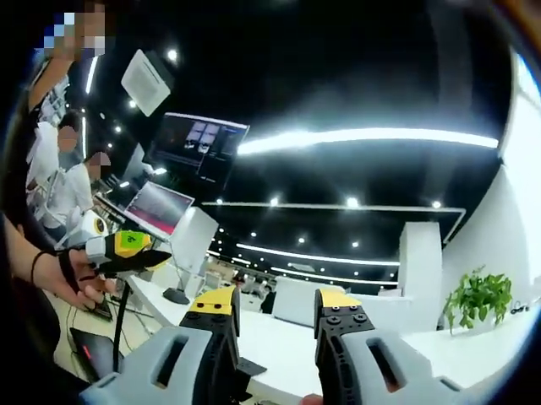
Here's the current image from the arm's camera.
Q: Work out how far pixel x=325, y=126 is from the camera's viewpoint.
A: I'd say 87 inches.
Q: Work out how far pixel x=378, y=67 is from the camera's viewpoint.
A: I'd say 50 inches.
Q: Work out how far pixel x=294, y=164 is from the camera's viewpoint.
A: I'd say 116 inches.
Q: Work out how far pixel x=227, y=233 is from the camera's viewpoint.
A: I'd say 223 inches.
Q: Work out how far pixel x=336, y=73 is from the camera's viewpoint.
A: I'd say 61 inches.
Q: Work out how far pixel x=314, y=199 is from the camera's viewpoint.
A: I'd say 137 inches.
